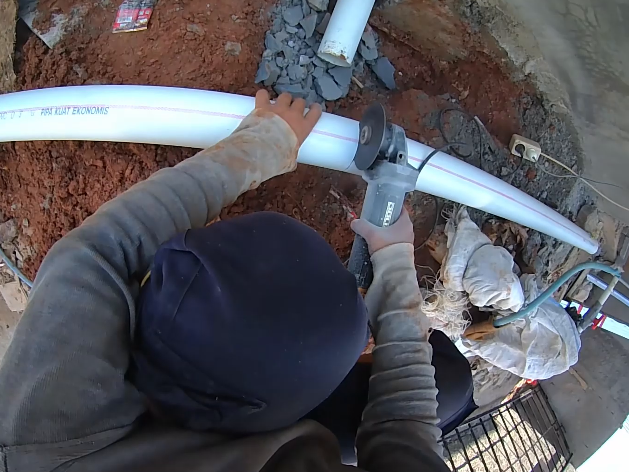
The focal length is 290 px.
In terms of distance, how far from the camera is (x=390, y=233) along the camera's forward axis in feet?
1.283

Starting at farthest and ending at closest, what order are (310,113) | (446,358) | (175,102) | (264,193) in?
1. (264,193)
2. (446,358)
3. (310,113)
4. (175,102)

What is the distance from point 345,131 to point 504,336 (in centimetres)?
81.1

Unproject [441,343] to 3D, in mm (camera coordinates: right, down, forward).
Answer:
(223, 183, 434)

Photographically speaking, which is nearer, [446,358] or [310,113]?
[310,113]

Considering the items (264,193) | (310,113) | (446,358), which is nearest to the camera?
(310,113)

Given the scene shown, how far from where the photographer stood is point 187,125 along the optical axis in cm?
33.7

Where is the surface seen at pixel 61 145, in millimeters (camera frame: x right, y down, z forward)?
(-532, -197, 404)

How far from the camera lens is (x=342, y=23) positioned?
0.537m

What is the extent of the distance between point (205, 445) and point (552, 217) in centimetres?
114.2

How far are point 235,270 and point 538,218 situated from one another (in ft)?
3.163

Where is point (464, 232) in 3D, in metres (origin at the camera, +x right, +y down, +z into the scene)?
(0.350, -0.009, 0.598)

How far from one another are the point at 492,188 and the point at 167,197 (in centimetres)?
64.7

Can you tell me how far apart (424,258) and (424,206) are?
0.472ft

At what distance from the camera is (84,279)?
152 mm

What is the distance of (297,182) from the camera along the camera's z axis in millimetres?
653

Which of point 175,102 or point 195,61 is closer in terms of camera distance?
point 175,102

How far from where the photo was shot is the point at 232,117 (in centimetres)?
34.7

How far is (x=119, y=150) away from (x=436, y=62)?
941mm

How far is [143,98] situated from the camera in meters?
0.306

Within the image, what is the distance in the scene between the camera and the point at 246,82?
55.6cm

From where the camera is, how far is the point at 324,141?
0.410 m
